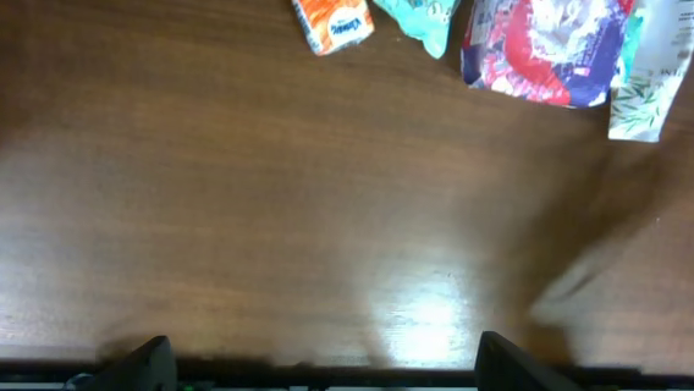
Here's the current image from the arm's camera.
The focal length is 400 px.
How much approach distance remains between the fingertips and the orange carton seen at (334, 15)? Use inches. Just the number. 11.6
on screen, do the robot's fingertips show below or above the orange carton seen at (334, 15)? below
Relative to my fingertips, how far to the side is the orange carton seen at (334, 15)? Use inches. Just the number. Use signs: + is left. -0.2
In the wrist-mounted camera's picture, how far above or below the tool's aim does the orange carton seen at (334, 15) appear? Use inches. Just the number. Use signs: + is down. -3.0
